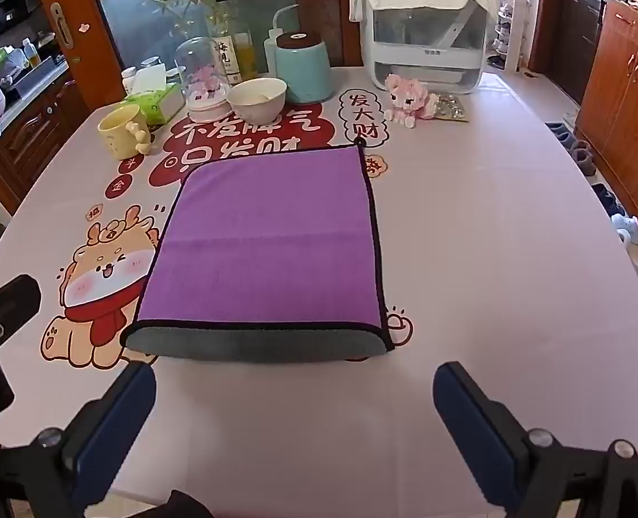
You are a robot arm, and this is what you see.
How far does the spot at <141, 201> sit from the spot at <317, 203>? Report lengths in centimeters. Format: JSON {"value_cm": 29}
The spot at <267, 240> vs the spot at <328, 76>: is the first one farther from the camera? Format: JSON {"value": false}
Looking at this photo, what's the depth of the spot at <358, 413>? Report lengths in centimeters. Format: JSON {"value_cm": 30}
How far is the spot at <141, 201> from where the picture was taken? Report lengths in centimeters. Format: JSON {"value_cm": 51}
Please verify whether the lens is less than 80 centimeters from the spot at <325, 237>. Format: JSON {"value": true}
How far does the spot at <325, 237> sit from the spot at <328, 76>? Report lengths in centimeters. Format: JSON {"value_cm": 38}
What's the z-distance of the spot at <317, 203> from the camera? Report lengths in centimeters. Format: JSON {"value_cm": 46}
